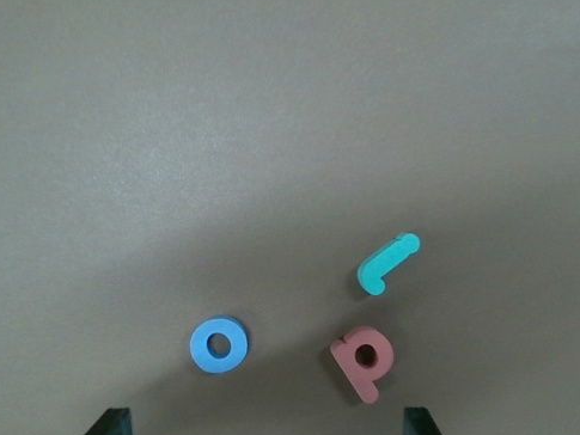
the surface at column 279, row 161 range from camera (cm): 21
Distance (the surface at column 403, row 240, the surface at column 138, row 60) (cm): 14
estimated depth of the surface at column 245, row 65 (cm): 21
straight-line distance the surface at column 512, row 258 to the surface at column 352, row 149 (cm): 9
